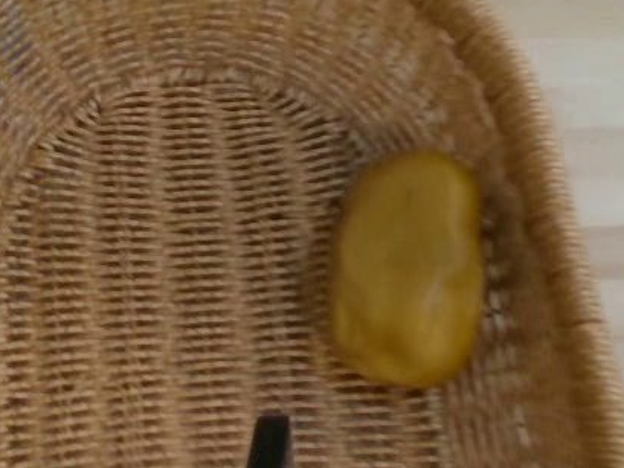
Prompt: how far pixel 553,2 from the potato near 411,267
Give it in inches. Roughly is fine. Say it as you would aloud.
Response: eight inches

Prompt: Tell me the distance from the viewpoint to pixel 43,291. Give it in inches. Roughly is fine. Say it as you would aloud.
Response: fifteen inches

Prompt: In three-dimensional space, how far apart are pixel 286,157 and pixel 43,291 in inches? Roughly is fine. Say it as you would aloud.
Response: five inches

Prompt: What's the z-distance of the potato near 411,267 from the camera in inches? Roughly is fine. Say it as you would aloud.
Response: thirteen inches

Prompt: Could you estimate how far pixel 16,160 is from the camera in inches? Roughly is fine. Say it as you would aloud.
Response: fifteen inches

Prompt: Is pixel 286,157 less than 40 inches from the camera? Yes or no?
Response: yes

